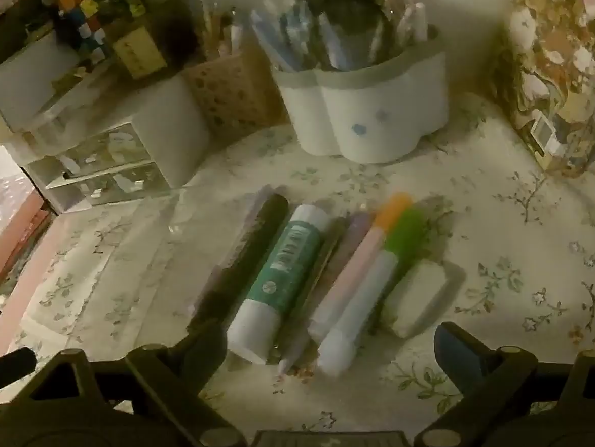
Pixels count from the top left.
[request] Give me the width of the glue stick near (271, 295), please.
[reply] 0.026 metres
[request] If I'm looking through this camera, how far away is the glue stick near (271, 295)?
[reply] 0.214 metres
